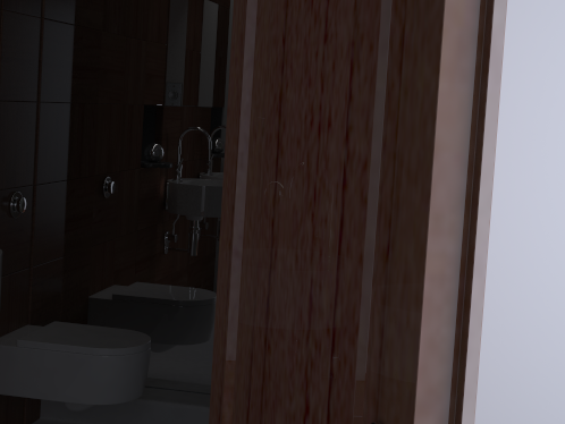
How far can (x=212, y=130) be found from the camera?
401cm

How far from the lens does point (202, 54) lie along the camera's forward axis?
3.99 m

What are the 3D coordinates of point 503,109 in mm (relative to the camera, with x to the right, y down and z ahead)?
(272, -127, 1231)

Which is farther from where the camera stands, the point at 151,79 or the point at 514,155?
the point at 151,79

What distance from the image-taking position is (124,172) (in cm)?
410

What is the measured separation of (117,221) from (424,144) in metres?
3.60

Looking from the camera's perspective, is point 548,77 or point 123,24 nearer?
point 548,77

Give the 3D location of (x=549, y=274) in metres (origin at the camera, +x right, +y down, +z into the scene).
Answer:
(0.33, 0.08, 1.24)

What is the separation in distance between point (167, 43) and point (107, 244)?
857mm

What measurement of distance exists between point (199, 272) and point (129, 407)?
59cm

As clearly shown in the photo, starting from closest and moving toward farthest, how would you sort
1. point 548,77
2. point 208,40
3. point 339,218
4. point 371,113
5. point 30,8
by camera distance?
1. point 371,113
2. point 339,218
3. point 548,77
4. point 30,8
5. point 208,40

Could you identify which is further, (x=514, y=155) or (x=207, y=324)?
(x=207, y=324)

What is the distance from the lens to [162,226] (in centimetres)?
409

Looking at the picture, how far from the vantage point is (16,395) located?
3.60 meters

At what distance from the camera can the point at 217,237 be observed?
4.05 metres

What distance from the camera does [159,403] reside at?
4.00m

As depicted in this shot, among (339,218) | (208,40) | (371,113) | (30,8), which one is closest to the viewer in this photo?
(371,113)

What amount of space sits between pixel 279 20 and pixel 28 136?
2935 millimetres

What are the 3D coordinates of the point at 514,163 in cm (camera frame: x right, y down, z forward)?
(29, -6, 123)

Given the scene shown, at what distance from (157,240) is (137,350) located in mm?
632

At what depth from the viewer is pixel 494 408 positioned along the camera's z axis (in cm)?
127

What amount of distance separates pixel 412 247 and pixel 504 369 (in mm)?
692

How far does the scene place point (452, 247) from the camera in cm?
60
